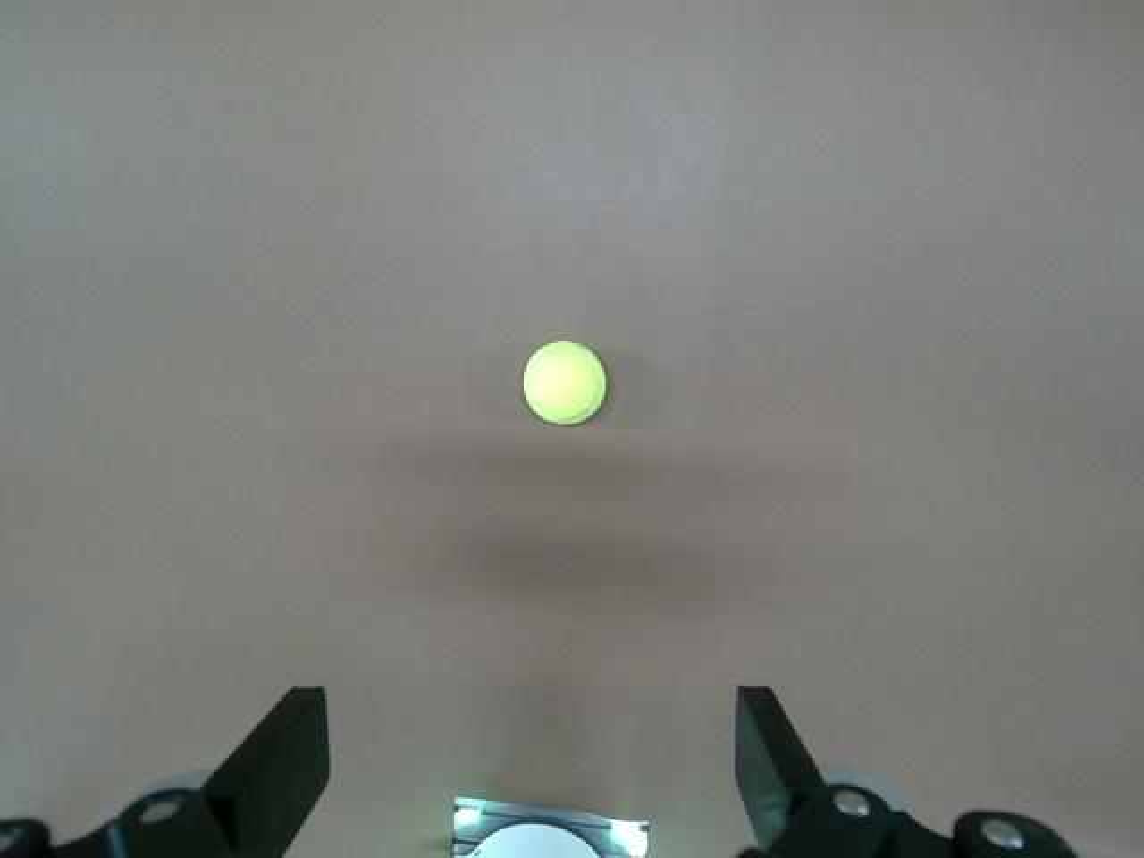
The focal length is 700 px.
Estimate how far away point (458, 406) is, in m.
0.59
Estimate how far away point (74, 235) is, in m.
0.58
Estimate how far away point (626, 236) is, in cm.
55.6
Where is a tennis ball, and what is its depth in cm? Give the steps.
Position in the image: (565, 383)
Edge pixels: (564, 342), (564, 424)
Span in pixels = 424 - 342 = 82 px
Real span ≈ 6.4 cm
Distance = focal length · real span / span in pixels = 700 · 6.4 / 82 = 54.6 cm
